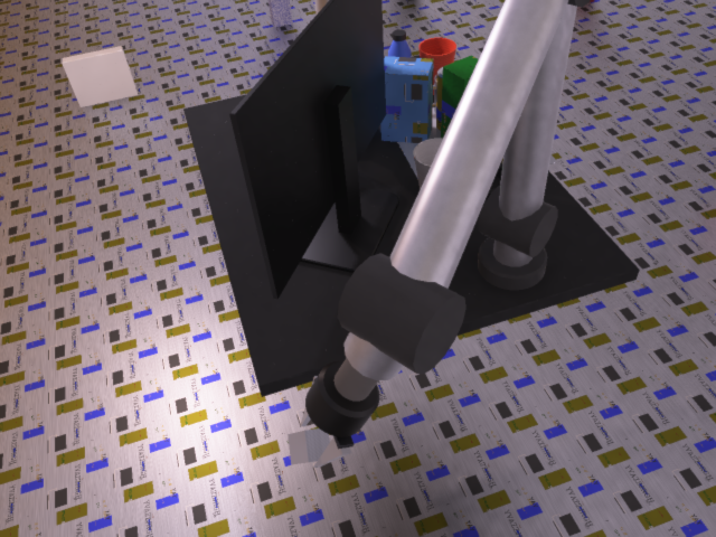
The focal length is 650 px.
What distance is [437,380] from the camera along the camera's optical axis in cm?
193.2

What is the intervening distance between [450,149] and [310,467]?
4.281ft

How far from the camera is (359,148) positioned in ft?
3.98

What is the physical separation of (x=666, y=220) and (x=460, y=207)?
1.99 metres

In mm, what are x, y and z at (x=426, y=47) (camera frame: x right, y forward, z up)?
(158, 1497, 508)

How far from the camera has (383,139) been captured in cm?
139.9

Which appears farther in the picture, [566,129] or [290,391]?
[566,129]

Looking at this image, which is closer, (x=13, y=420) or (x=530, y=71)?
(x=530, y=71)

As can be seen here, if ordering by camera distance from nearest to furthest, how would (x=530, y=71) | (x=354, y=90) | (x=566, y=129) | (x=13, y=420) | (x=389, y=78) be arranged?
(x=530, y=71) → (x=354, y=90) → (x=389, y=78) → (x=13, y=420) → (x=566, y=129)

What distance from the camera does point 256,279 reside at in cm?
113.8

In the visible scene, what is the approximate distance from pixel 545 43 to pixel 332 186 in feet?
1.63

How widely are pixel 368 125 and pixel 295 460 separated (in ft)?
2.21

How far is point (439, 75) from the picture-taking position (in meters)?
1.32

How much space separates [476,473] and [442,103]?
976 millimetres

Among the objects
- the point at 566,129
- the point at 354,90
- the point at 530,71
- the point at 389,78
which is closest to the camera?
the point at 530,71

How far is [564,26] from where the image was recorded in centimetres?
78.0

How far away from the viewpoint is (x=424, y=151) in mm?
1240

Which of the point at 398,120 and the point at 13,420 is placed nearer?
the point at 398,120

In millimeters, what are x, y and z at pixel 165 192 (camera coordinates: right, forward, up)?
(-786, 2653, 308)

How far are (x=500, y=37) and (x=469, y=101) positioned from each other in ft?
0.27

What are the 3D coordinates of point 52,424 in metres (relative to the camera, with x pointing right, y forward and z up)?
(-0.899, 1.914, -0.459)

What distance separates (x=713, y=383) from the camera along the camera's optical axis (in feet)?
6.12

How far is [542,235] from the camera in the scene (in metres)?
1.02
